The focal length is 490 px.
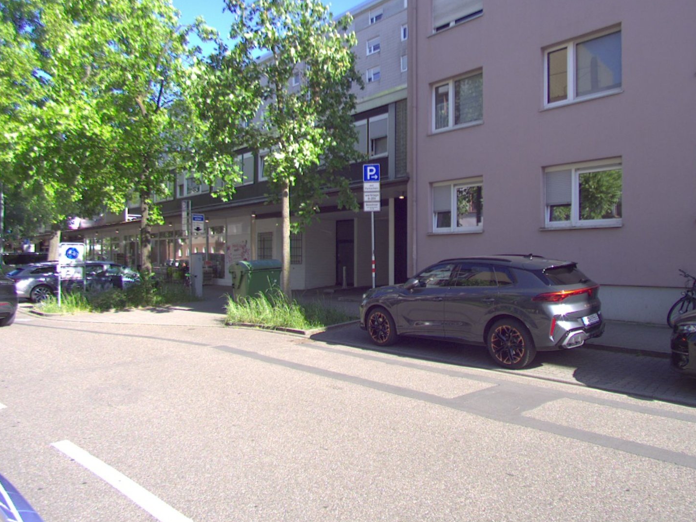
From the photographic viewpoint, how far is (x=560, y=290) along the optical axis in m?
6.49

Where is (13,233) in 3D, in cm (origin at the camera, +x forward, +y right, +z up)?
(3803, -2457, 198)

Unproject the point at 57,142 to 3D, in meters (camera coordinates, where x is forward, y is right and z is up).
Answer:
(15.07, -8.55, 3.42)

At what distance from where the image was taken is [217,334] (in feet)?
37.6

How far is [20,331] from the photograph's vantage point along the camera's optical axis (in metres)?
12.1

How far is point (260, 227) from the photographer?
23769 millimetres

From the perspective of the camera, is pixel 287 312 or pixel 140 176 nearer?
pixel 287 312

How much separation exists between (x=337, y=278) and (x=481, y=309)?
16.9 m

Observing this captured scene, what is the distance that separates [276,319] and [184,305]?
22.7ft

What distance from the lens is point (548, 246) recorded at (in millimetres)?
10845

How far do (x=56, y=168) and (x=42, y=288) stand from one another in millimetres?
3826

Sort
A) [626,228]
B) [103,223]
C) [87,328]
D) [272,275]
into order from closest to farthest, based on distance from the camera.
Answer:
1. [626,228]
2. [87,328]
3. [272,275]
4. [103,223]

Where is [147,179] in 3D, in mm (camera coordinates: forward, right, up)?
(17528, -6958, 2773)

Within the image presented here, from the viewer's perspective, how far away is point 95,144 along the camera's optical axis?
14874 mm

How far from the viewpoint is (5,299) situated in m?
11.3

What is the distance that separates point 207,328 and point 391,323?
5657 mm

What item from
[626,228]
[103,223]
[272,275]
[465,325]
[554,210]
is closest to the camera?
[465,325]

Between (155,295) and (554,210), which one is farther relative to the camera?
(155,295)

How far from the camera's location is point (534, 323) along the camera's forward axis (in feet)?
21.6

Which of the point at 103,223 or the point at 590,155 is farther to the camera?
the point at 103,223

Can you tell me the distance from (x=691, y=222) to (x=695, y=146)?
1.41 m

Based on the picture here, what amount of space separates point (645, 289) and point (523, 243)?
2.80 meters

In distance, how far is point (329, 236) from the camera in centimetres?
2361
